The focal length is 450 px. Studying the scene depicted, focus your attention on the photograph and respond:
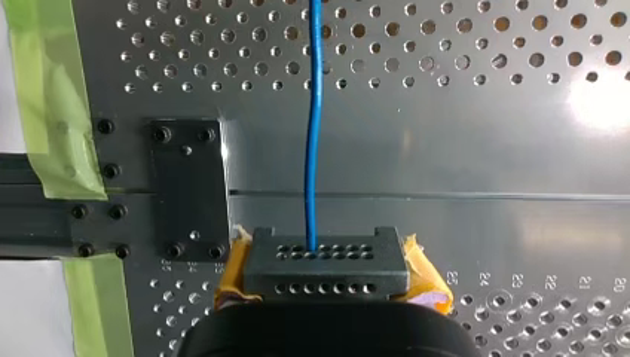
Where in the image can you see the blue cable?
[312,134]

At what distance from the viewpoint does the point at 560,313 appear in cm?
28.7

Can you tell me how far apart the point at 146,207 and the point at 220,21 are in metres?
0.137

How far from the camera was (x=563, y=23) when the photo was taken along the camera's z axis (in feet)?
0.808

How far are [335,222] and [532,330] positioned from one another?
0.148 metres

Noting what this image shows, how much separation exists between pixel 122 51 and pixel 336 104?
0.143 meters

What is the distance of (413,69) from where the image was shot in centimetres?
26.5

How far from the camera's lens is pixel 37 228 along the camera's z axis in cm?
34.1

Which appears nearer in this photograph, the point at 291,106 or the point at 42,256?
the point at 291,106

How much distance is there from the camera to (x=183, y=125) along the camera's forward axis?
0.960 feet

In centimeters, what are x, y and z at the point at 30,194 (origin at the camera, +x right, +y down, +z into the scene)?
(-21.3, 0.2, 33.4)

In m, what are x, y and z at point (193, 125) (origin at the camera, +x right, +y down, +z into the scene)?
(-0.080, -0.042, 0.291)

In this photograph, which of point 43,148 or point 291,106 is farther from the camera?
point 43,148

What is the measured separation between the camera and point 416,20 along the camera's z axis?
25.8 cm

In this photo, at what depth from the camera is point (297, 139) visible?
28.6 centimetres

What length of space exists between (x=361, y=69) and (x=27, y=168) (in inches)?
9.94

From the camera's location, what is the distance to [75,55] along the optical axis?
29.6cm

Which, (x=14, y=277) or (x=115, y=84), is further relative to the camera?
(x=14, y=277)
